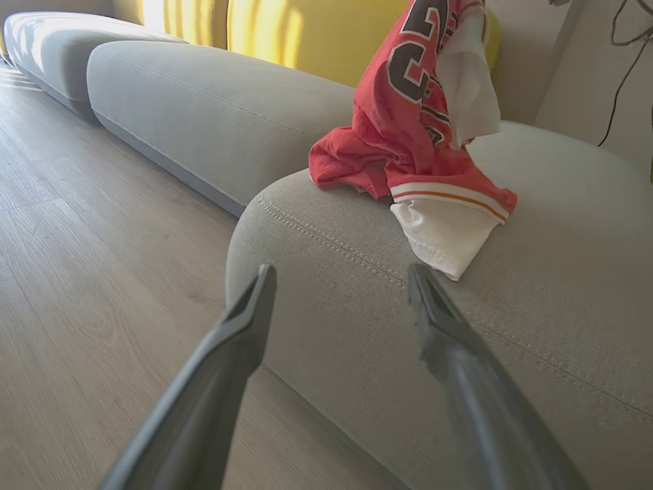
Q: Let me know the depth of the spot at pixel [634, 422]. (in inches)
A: 9.3 inches.
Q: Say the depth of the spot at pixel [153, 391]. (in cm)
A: 55.5 centimeters.
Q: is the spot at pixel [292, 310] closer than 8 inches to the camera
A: Nope.
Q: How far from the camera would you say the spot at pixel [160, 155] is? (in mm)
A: 1081 millimeters.
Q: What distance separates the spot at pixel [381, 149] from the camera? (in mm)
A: 354 millimeters.
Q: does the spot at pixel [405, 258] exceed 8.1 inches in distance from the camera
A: Yep.
